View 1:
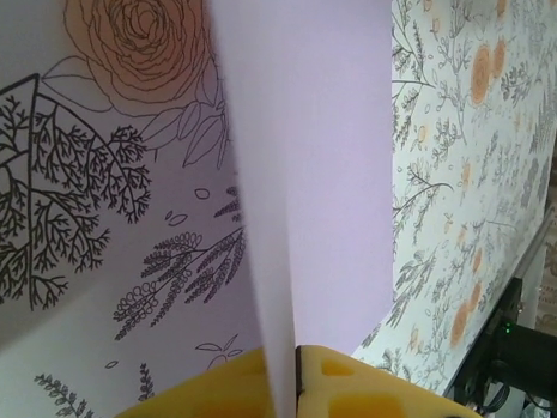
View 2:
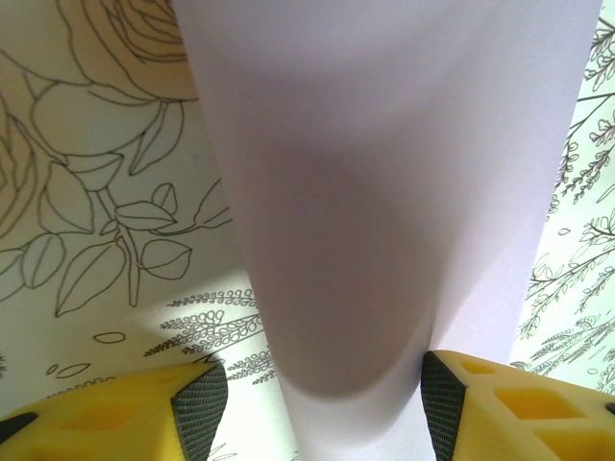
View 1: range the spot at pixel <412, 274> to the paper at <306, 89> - 6.2 in
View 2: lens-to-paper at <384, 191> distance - 3.0 in
